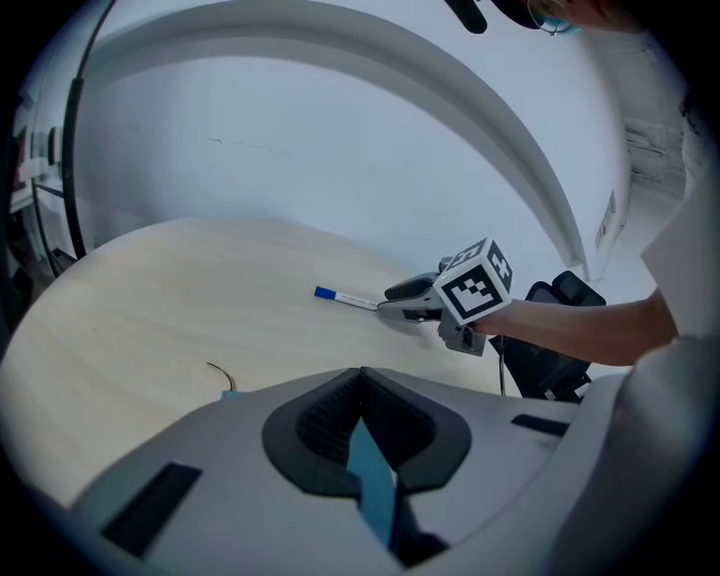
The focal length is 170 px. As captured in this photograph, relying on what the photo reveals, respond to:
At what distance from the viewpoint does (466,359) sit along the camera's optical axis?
315 millimetres

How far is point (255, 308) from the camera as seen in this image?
233 mm

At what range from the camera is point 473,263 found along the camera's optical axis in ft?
0.52

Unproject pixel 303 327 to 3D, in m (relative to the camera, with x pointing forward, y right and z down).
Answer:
(0.242, -0.086, 0.062)

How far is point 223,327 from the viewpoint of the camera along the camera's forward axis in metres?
0.18

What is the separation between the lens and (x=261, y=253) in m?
0.36

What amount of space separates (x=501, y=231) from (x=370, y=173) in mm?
773

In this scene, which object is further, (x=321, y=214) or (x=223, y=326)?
(x=321, y=214)

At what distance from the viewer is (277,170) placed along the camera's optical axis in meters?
0.50

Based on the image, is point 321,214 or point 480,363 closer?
point 480,363

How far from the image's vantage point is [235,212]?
552mm

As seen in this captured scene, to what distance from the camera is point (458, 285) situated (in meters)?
0.18

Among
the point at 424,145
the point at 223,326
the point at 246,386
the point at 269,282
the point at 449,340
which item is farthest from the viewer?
the point at 424,145

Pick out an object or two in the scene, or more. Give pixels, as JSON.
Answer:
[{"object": "thin dark cord", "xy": [232, 383]}]

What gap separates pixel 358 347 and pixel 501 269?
218mm

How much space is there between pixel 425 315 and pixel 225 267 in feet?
1.22

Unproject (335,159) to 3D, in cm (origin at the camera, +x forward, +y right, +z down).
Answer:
(51.5, -9.0, -45.2)

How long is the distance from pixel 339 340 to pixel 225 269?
0.827ft
